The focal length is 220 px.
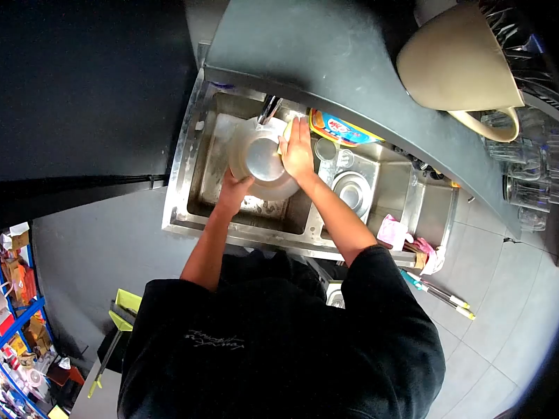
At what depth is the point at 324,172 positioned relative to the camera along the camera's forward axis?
0.732 meters

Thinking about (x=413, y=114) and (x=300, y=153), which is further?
(x=300, y=153)

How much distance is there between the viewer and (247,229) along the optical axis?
2.289 feet

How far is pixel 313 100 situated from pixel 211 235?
36.9 centimetres

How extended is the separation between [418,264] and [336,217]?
0.824m

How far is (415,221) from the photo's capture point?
1.217m

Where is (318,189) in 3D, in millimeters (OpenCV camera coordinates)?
(92, -46, 503)

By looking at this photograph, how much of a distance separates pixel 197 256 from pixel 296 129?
413 mm

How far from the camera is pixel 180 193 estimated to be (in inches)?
24.47

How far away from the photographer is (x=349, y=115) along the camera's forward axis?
153 mm

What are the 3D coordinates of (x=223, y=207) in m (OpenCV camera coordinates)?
(-0.125, -0.004, 0.473)

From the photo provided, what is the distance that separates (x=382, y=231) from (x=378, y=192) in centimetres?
22.6

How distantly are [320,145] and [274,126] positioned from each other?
193 mm

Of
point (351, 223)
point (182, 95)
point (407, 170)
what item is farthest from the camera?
point (407, 170)

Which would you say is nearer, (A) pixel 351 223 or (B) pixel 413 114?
(B) pixel 413 114

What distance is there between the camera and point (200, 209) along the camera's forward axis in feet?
2.846

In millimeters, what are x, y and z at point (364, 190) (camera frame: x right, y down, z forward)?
(441, -96, 1047)

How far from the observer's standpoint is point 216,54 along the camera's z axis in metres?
0.113

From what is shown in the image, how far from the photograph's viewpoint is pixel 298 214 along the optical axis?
0.911m

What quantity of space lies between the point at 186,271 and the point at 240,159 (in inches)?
11.75

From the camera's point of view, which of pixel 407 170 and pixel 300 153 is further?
pixel 407 170

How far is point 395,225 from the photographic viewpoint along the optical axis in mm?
870

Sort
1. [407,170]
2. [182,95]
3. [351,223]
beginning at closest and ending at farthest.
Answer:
[351,223] < [182,95] < [407,170]
